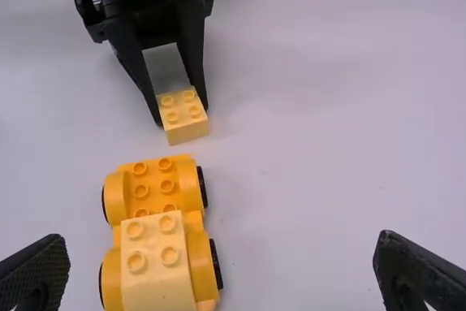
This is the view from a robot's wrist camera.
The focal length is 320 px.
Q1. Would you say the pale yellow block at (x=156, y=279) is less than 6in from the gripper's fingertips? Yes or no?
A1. Yes.

